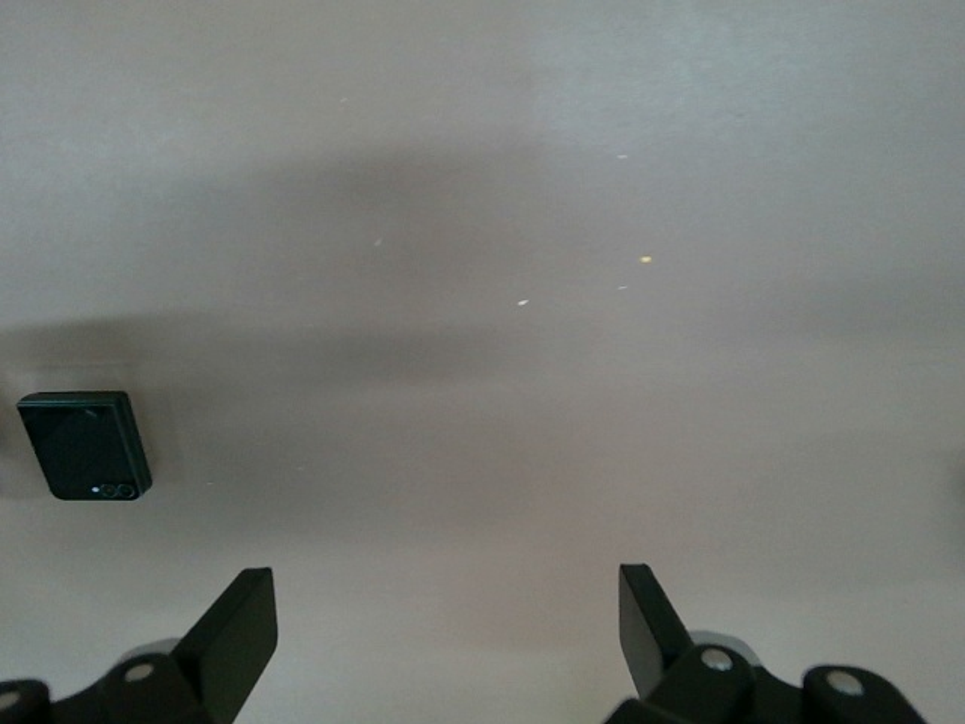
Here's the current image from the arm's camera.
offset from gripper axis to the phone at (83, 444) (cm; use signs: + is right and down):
-27.4, 2.6
